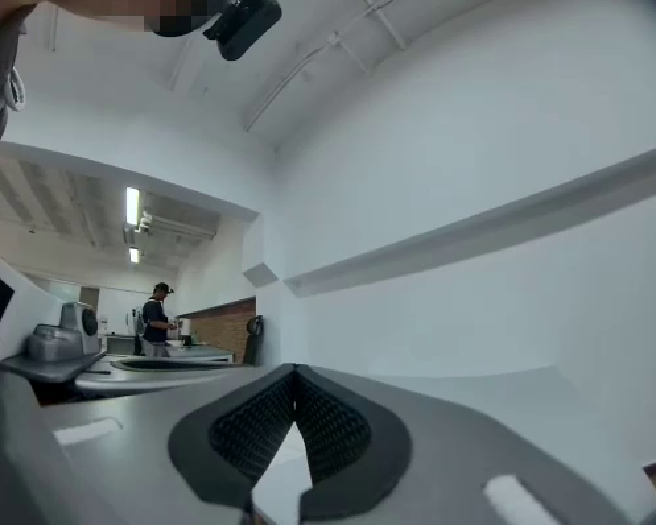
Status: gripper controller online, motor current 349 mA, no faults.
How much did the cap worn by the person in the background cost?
I can't tell the cap's price from the photo.
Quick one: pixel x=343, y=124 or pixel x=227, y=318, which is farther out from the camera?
Pixel x=227, y=318
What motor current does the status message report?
349 mA
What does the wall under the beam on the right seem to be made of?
It seems to be made of smooth plaster or concrete painted white.
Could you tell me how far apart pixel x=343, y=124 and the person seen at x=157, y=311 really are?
3.47 m
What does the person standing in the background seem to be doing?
They seem to be working with their hands at a counter or table.
